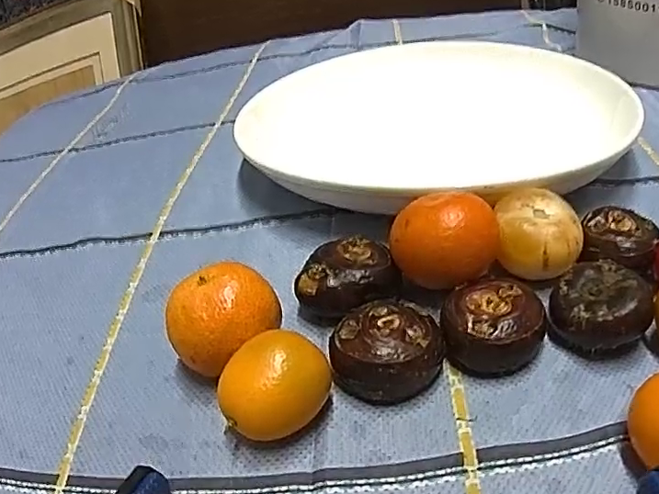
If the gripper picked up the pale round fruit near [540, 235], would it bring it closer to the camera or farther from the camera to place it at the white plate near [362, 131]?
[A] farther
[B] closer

[A]

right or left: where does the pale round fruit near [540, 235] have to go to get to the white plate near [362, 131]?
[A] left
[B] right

[A]

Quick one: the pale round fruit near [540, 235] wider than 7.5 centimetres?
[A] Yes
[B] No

[B]

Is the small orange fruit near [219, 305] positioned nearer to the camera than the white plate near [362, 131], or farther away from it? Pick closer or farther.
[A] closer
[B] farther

[A]

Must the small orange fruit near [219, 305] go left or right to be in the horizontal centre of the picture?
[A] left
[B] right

[B]

